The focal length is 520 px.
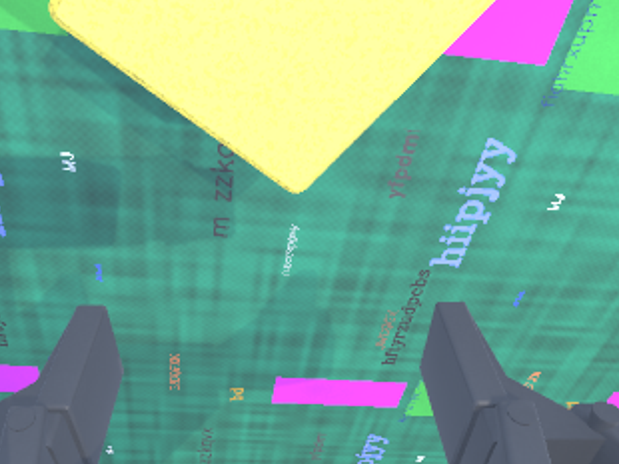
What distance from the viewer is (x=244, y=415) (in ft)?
0.762

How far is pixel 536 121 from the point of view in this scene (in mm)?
160

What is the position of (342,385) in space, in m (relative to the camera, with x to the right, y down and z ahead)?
(0.014, 0.067, 0.225)

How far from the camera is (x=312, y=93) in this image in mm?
109

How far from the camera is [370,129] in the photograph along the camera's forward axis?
0.155 metres

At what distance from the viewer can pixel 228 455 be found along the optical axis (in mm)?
250

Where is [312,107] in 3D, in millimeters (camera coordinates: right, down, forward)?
(0, -26, 111)

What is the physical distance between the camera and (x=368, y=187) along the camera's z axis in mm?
167

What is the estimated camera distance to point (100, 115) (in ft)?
0.473

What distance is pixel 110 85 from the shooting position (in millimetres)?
140

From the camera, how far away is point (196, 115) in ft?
0.358
